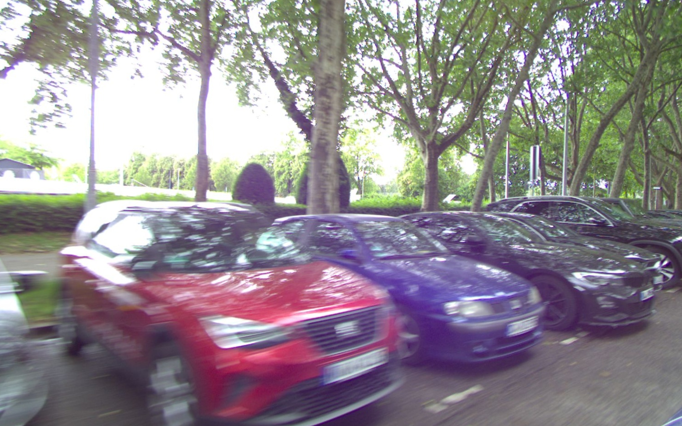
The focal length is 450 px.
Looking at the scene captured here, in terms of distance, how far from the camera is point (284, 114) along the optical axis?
18.1 m

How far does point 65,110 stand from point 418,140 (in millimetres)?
17407

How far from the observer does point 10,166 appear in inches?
2156

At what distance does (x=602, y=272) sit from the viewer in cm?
558

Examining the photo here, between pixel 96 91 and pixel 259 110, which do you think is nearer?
pixel 96 91

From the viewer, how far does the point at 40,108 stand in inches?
631

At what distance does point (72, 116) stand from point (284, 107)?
8.21 m

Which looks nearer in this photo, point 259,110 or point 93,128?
point 93,128

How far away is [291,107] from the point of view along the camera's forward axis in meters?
19.2

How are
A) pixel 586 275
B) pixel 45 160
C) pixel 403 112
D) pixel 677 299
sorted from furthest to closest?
pixel 45 160
pixel 403 112
pixel 677 299
pixel 586 275

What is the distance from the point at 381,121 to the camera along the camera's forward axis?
31594 mm

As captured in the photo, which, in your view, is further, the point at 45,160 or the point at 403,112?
the point at 45,160

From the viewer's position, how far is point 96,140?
506 inches

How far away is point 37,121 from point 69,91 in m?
1.77

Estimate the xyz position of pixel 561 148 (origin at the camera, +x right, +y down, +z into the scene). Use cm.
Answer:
(1857, -526, 3964)

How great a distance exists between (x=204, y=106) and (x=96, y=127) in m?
3.70

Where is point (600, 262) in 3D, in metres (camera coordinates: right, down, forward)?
(3.10, 0.57, 5.68)

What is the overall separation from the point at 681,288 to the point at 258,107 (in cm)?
2077

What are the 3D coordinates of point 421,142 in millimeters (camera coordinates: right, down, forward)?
(4431, -3783, 25443)

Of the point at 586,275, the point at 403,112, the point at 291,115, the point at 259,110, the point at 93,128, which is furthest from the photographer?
the point at 403,112

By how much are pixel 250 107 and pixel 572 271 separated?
71.9 feet

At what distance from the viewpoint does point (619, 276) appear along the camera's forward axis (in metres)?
5.57

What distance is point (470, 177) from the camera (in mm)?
73726
